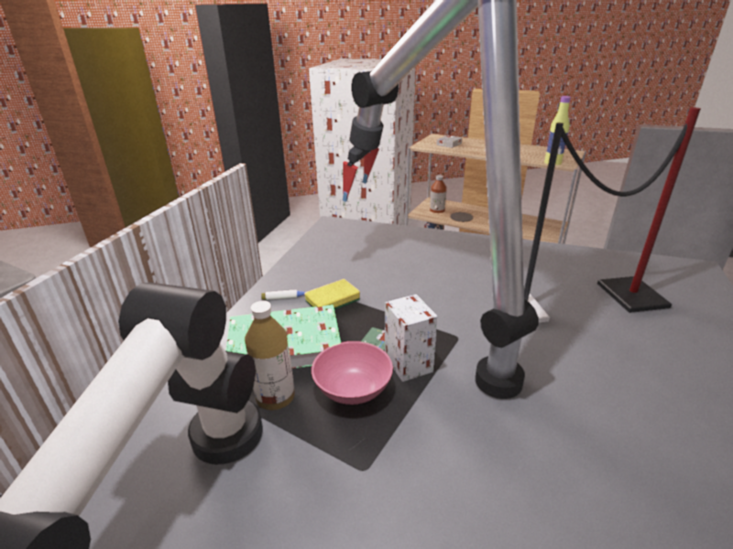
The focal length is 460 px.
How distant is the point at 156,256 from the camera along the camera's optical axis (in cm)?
118.0

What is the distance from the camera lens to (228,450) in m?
0.688

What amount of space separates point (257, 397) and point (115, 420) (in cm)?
34.3

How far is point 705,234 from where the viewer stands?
2302 millimetres

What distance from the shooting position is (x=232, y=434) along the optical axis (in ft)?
2.320

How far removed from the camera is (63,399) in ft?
3.204

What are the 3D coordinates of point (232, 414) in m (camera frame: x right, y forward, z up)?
(-0.202, 0.693, -0.212)

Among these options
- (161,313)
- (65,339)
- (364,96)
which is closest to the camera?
(161,313)

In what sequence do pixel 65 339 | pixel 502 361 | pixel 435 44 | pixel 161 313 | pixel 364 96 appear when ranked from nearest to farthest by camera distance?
pixel 161 313 < pixel 435 44 < pixel 502 361 < pixel 364 96 < pixel 65 339

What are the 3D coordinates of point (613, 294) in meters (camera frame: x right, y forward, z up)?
(0.574, 1.067, -0.046)

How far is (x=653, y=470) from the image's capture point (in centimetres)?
68.3

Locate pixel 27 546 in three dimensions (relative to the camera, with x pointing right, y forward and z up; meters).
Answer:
(-0.266, 0.360, -0.214)

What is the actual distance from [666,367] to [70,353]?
120.3 centimetres

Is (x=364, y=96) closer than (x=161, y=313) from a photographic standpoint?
No

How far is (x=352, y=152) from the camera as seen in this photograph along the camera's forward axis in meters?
0.948

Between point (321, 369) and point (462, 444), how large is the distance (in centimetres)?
27.6

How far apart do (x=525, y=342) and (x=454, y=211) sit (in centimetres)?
123.0

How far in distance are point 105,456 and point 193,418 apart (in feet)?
0.965

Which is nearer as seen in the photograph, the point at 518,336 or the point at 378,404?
the point at 518,336

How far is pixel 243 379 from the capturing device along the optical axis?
67.6 cm

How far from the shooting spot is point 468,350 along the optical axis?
36.26 inches

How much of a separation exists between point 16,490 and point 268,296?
2.280ft

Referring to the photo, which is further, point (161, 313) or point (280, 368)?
point (280, 368)
